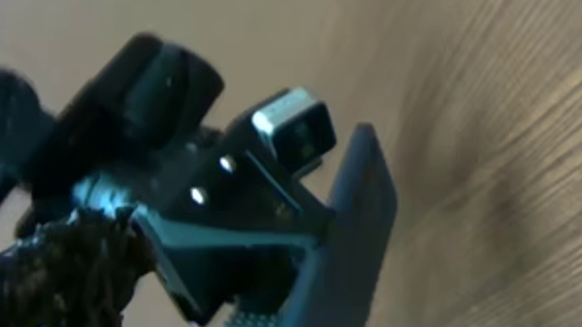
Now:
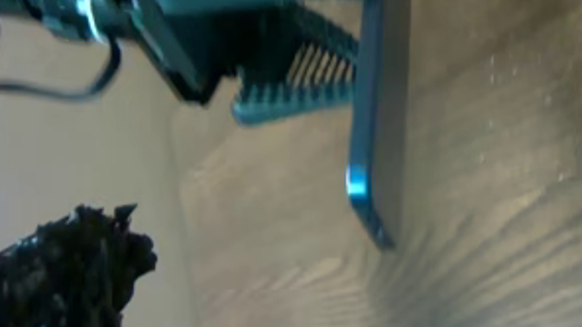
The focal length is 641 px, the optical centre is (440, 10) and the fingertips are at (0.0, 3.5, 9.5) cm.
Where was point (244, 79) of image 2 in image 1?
[238, 307]
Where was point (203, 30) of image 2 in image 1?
[201, 262]
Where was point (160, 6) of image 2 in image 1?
[160, 241]
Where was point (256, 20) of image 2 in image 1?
[257, 256]
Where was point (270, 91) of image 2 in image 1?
[252, 320]
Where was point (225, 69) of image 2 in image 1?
[226, 297]
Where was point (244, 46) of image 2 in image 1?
[245, 278]
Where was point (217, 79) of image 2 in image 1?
[218, 305]
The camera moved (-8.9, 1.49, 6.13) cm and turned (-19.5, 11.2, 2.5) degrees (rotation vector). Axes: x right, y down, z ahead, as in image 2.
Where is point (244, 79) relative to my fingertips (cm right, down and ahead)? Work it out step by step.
Match in image 1: (238, 307)
Lens distortion: small
With the camera's turn undone = (238, 307) rotated by (19.5, -11.2, -2.5) degrees = (125, 93)
Disparity in x = 125 - 244 = -119 px
Pixels from centre = 125 - 440 = -315 px
Depth = (focal length * move right - pixels from centre * move ahead) / disparity = (641 * (-8.9) - (-315) * 6.13) / (-119) = (-5704.9 - (-1930.95)) / (-119) = -3773.95 / (-119) = 31.7 cm
Right of the camera = (x - centre x) * depth / focal length = (244 - 440) * 31.7 / 641 = -9.7 cm
Down from the camera = (y - centre y) * depth / focal length = (79 - 10) * 31.7 / 641 = 3.4 cm
From the fingertips = (right, down, depth) - fingertips = (-9.7, 3.4, 31.7) - (0.0, 3.5, 9.5) = (-9.7, -0.1, 22.2) cm
Between the fingers? no
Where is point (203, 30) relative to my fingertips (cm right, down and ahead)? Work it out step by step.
Match in image 1: (201, 262)
Lens distortion: small
With the camera's turn undone = (201, 262) rotated by (19.5, -11.2, -2.5) degrees = (77, 56)
Disparity in x = 77 - 203 = -126 px
Pixels from centre = 77 - 440 = -363 px
Depth = (focal length * move right - pixels from centre * move ahead) / disparity = (641 * (-8.9) - (-363) * 6.13) / (-126) = (-5704.9 - (-2225.19)) / (-126) = -3479.71 / (-126) = 27.6 cm
Right of the camera = (x - centre x) * depth / focal length = (203 - 440) * 27.6 / 641 = -10.2 cm
Down from the camera = (y - centre y) * depth / focal length = (30 - 10) * 27.6 / 641 = 0.9 cm
From the fingertips = (right, down, depth) - fingertips = (-10.2, 0.9, 27.6) - (0.0, 3.5, 9.5) = (-10.2, -2.6, 18.1) cm
Between the fingers? no
